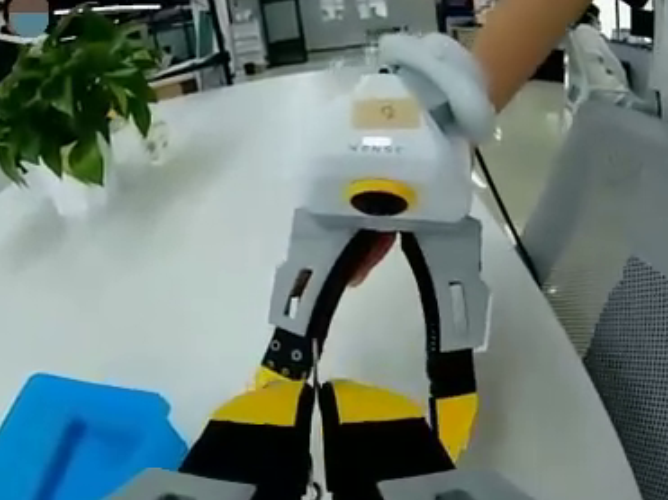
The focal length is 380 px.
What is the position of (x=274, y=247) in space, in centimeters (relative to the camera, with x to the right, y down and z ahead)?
(-6.4, -0.3, 40.5)

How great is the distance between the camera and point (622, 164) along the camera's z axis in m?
0.24

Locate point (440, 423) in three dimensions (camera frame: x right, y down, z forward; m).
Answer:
(0.047, 0.077, 0.151)

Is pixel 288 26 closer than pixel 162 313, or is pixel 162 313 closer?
pixel 162 313

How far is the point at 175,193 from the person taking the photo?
0.57m

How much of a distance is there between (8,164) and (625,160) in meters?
0.78

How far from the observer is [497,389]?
8.90 inches

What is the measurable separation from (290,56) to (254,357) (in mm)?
5691

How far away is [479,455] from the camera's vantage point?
19.0cm

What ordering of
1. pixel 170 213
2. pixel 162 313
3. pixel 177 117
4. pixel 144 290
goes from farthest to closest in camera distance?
1. pixel 177 117
2. pixel 170 213
3. pixel 144 290
4. pixel 162 313

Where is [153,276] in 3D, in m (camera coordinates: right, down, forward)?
(-0.195, 0.032, 0.381)

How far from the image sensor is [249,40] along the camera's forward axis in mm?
4931

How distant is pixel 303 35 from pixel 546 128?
3736 millimetres

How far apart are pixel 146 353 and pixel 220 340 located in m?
0.07

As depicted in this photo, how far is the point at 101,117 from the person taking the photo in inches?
18.17

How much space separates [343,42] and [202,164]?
5.29 meters

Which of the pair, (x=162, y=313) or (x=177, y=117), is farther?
(x=177, y=117)

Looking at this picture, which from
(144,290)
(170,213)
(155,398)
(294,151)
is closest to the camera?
(155,398)

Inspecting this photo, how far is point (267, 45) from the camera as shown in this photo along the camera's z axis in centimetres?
500.3

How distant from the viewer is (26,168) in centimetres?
47.9

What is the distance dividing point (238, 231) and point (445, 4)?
19.730ft

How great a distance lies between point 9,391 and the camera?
0.24m

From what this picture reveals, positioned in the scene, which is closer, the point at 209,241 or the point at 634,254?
the point at 634,254
